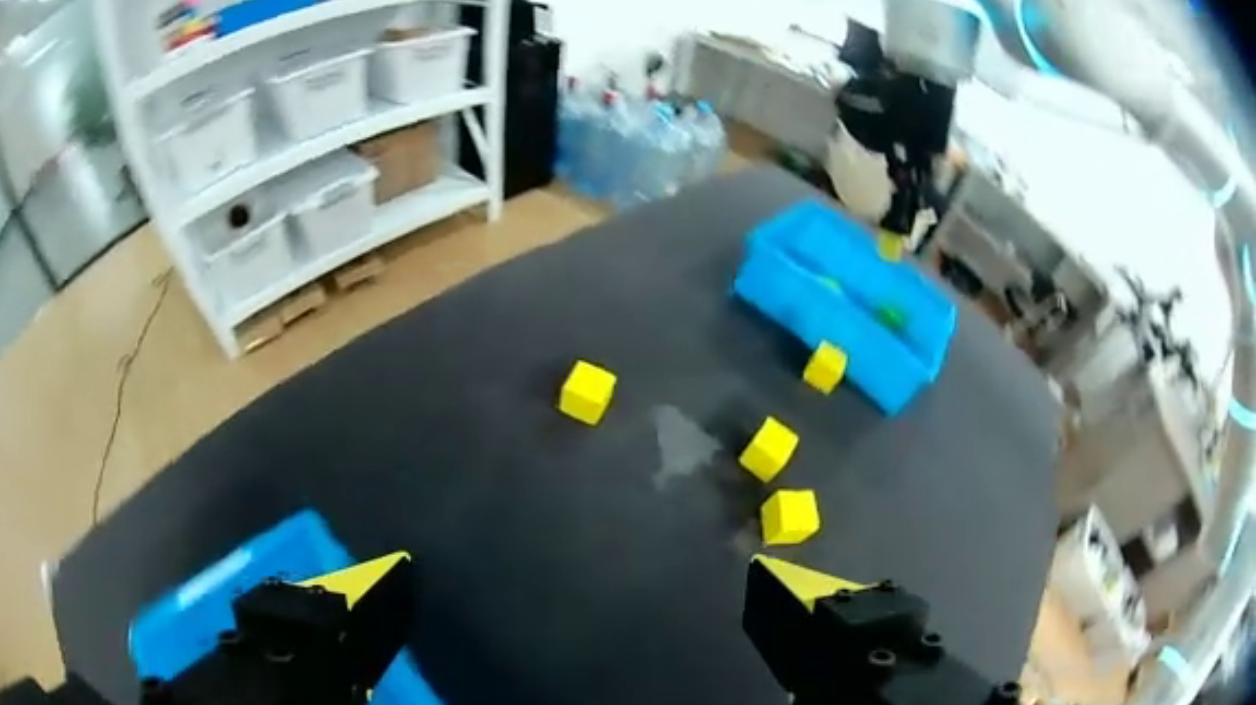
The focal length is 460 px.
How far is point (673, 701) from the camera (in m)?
0.235
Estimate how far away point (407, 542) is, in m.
0.283
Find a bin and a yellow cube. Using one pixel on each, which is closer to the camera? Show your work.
Bin: at (822, 254), depth ≈ 50.4 cm
Yellow cube: at (588, 389), depth ≈ 33.6 cm
Compare the depths: 33.6 < 50.4
Closer: yellow cube
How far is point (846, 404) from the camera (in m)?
0.388
